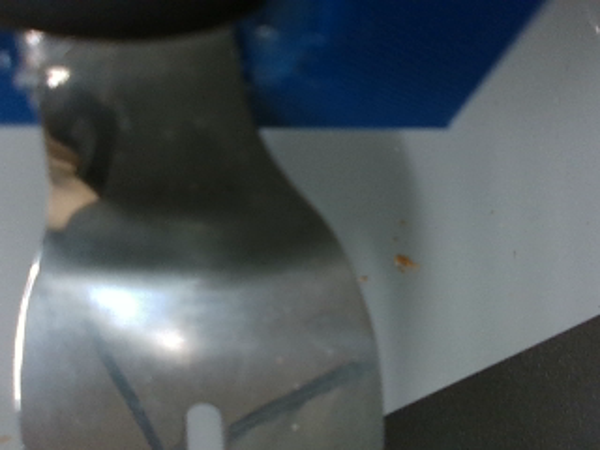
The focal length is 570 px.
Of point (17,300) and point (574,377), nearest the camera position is point (17,300).
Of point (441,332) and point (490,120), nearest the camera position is point (490,120).
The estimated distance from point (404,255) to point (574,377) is 6.6 cm.
